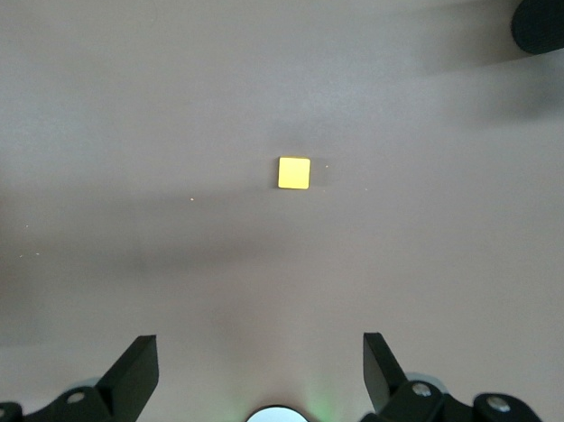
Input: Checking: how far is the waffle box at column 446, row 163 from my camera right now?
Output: Not in frame.
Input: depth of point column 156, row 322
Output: 684 mm.
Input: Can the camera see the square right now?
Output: Yes.
